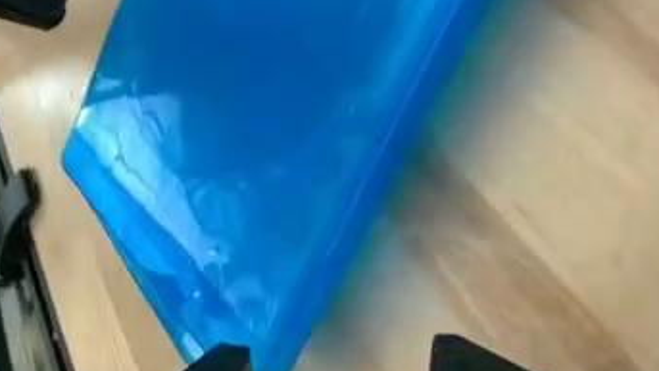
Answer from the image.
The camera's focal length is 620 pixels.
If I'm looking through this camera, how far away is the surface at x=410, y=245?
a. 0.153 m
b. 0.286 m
a
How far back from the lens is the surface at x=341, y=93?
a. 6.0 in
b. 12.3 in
a
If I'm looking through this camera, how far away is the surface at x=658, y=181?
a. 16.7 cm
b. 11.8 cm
b
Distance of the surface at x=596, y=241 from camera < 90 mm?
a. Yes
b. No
b
